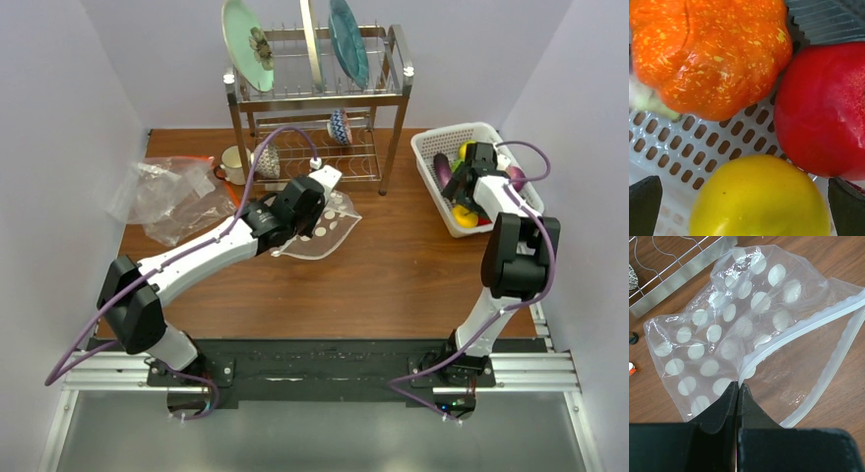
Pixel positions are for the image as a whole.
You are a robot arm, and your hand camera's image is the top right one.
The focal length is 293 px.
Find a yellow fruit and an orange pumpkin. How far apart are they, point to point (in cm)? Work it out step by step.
Yellow fruit: at (758, 228), depth ≈ 13.0 cm
Orange pumpkin: at (708, 35), depth ≈ 12.0 cm
Difference in the image plane ≈ 8.5 cm
Depth difference = 13.0 - 12.0 = 1.0 cm
Total distance = √(difference in the image plane² + depth difference²) = √(8.5² + 1.0²) = 8.6 cm
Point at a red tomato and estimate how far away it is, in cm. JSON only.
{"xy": [849, 109], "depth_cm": 12.8}
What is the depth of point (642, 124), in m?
0.191
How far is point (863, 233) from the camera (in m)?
0.104
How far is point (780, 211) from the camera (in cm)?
13.1
